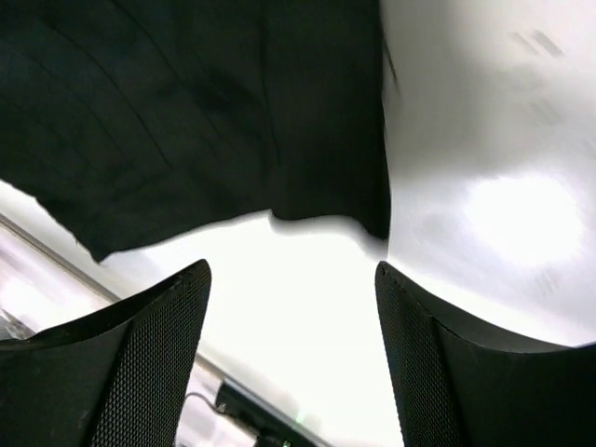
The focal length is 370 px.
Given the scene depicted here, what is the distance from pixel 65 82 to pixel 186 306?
0.208 metres

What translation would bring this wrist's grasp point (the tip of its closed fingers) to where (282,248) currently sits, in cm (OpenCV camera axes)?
(-1.0, -0.1, 8.9)

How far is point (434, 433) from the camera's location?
0.080 meters

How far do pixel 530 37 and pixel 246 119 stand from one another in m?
0.126

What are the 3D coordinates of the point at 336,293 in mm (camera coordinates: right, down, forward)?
(20, 48, 239)

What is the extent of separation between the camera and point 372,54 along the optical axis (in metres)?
0.139

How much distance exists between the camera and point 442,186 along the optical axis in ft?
0.524

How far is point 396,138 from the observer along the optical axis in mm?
157

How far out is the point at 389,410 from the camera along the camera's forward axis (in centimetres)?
29.7

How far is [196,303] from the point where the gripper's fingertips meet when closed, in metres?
0.040

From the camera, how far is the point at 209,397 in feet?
1.579

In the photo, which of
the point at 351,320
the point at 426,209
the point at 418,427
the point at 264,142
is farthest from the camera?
the point at 351,320

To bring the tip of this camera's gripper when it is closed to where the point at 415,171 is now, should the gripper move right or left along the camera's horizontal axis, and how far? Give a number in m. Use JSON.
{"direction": "right", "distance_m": 0.054}

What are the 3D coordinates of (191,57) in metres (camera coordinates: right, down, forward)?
(-0.057, -0.080, 0.178)

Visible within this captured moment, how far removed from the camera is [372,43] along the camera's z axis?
0.448 feet

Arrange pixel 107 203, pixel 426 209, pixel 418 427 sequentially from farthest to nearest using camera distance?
pixel 107 203, pixel 426 209, pixel 418 427

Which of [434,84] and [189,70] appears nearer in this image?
[434,84]

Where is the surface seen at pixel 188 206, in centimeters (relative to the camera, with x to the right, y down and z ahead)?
(-8.2, -1.0, 25.4)

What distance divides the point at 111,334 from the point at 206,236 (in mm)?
200

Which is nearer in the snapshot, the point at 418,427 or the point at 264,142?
the point at 418,427

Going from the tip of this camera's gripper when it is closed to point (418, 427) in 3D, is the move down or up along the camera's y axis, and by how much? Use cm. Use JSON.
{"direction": "down", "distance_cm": 3.3}

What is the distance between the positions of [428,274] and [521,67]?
10.7cm

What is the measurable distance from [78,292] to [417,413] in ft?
1.705

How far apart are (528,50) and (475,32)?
1.8cm

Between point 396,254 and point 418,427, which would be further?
point 396,254

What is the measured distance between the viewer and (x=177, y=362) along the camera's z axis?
0.364 feet

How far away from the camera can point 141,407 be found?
0.285 ft
